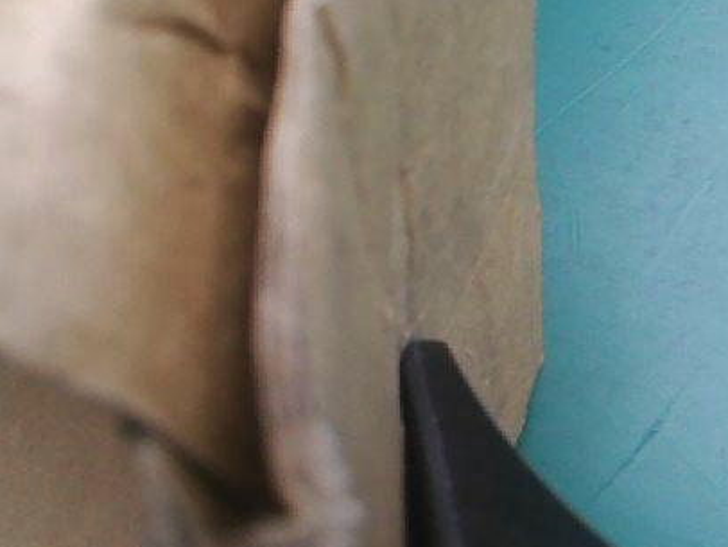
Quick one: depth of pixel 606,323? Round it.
22 cm.
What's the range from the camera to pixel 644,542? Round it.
21 cm.
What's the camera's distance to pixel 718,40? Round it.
23 cm.
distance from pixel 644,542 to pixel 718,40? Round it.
13 cm.
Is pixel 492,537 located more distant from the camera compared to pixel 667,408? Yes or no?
No.
